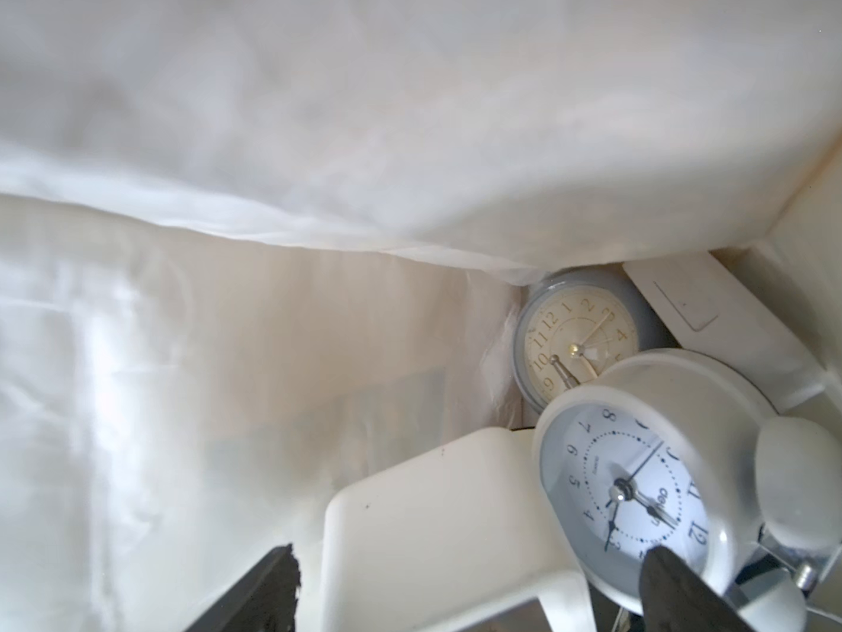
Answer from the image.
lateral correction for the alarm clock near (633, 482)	Right.
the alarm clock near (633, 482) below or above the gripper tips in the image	Above.
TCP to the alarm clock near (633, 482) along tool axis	1.8 inches.
